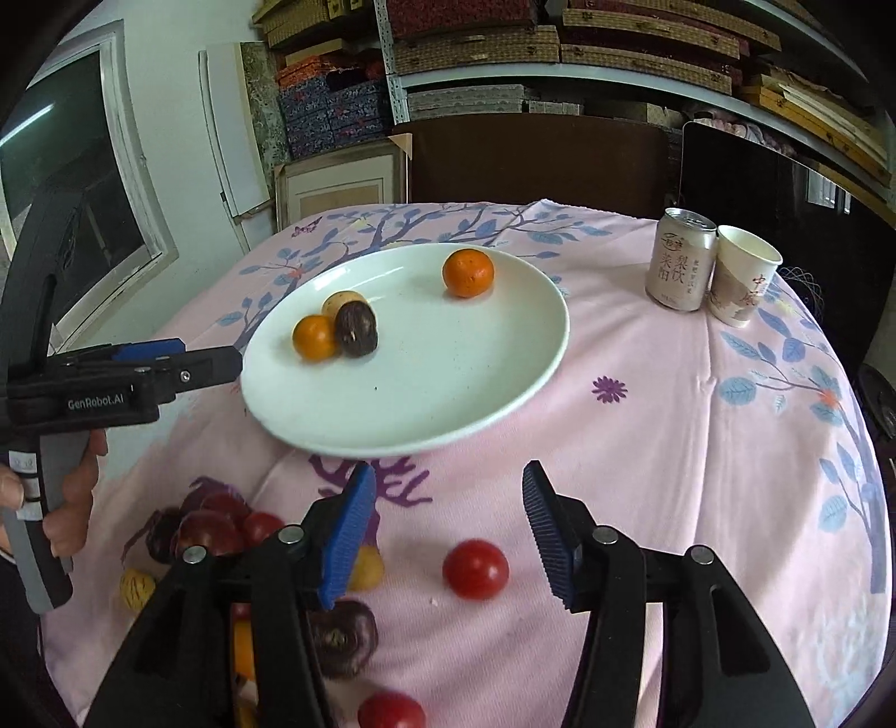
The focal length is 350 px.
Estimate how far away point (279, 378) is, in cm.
25.1
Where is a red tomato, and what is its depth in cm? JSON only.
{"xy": [474, 569], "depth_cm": 13.3}
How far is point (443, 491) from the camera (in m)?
0.187
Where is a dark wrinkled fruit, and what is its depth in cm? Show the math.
Location: (356, 322)
Opposite edges: (352, 301), (359, 356)
Apparent size = √((359 − 352)² + (356 − 301)²) = 55 px
True size ≈ 4.3 cm
Depth = focal length × true size ÷ apparent size = 350 × 4.3 ÷ 55 = 27.4 cm
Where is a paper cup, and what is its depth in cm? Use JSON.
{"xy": [732, 284], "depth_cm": 22.7}
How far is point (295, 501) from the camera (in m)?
0.189
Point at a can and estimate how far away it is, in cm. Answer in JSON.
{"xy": [686, 243], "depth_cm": 23.2}
